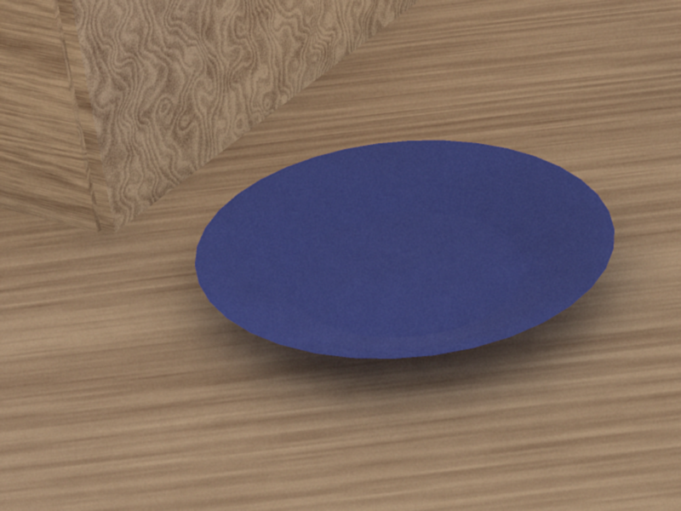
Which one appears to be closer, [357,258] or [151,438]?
[151,438]

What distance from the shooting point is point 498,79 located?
973mm

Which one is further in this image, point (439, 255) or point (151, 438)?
point (439, 255)

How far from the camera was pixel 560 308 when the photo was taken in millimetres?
722

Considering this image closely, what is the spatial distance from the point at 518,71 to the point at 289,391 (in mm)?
329

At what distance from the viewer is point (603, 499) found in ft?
2.12

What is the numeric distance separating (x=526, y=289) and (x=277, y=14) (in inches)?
10.45

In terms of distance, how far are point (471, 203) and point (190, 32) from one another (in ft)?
0.58

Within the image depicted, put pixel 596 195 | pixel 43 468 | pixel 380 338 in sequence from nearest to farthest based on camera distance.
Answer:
1. pixel 43 468
2. pixel 380 338
3. pixel 596 195

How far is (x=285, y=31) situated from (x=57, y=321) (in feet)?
0.83

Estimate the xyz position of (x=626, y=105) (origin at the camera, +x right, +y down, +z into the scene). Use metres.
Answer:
(0.160, -0.084, 0.930)

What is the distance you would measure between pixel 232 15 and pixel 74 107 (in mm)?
125

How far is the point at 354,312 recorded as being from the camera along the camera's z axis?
0.77 metres

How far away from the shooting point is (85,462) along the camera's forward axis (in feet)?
2.29

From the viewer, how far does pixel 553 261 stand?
77.8 cm

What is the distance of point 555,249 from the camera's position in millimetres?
787

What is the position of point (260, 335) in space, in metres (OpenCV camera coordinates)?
(-0.035, 0.035, 0.726)

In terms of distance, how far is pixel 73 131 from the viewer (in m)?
0.83

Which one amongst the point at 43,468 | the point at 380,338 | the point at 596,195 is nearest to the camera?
the point at 43,468

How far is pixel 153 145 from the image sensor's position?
87.2cm

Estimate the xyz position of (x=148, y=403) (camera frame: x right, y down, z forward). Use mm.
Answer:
(-84, 65, 729)

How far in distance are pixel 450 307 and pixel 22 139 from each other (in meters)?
0.25
